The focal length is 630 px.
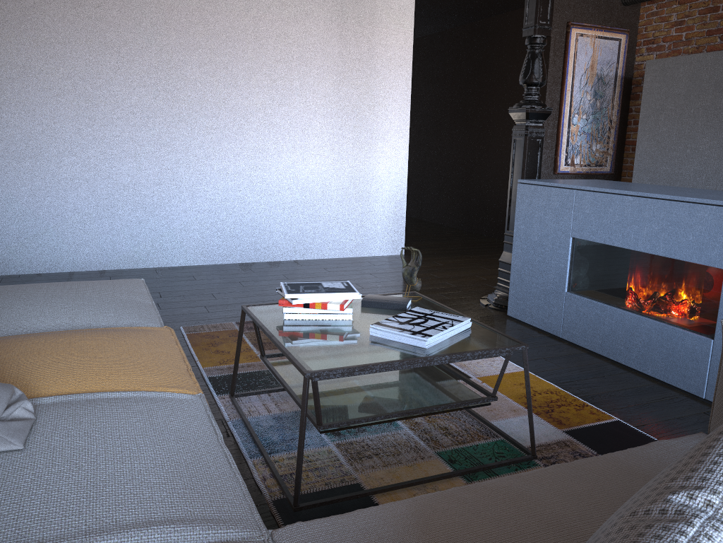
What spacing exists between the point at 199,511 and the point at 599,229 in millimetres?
2570

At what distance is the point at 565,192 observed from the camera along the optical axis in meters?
3.32

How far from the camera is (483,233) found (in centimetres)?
731

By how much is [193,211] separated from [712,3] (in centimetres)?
501

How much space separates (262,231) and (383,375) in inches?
127

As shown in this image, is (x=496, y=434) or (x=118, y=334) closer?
(x=118, y=334)

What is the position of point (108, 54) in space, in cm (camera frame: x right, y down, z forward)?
(-185, -161, 458)

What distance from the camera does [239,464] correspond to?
2.03 metres

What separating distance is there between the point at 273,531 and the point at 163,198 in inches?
166

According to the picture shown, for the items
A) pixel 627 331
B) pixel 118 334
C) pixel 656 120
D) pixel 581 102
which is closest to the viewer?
pixel 118 334

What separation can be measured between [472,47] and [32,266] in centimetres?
525

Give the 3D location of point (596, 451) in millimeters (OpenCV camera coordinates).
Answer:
(813, 608, 2167)

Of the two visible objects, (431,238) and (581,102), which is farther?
(431,238)

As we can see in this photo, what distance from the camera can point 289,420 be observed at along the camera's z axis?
2.34 meters

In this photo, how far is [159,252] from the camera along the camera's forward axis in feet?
16.4

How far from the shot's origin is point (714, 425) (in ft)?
4.94

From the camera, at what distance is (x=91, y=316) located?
2.32 m

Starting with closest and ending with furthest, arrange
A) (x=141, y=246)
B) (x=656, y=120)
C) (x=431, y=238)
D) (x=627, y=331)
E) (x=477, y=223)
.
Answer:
1. (x=627, y=331)
2. (x=141, y=246)
3. (x=656, y=120)
4. (x=431, y=238)
5. (x=477, y=223)

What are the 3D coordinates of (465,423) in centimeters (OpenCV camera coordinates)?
(39, 55, 236)

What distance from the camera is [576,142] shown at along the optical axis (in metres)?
6.39

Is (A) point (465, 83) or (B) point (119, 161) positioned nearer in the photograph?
(B) point (119, 161)

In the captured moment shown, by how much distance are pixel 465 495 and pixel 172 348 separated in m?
1.16

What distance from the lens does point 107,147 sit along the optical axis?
471cm
